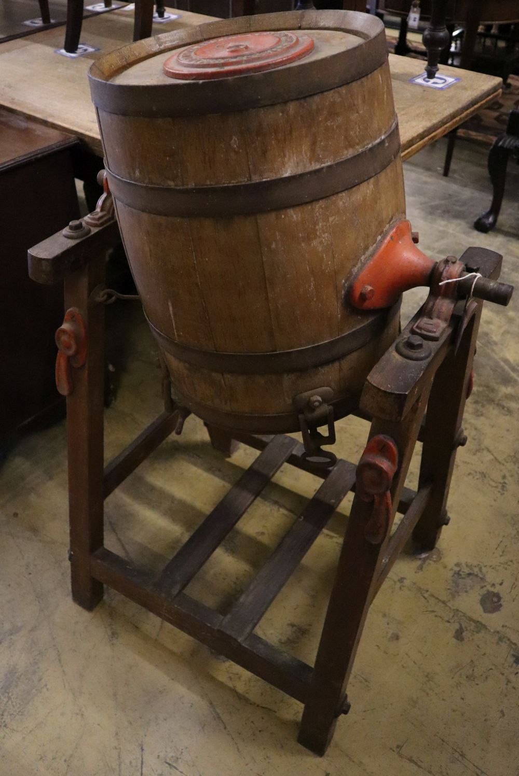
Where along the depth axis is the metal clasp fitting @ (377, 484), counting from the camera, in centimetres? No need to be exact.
141 centimetres.
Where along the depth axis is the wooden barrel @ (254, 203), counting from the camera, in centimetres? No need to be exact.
134 centimetres.
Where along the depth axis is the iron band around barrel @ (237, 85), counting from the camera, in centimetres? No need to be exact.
126 centimetres.
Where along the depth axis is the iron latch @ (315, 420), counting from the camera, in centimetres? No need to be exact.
152 centimetres.
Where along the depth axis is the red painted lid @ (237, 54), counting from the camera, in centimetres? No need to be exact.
139 centimetres.
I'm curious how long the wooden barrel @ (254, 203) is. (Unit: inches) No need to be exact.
23 inches.
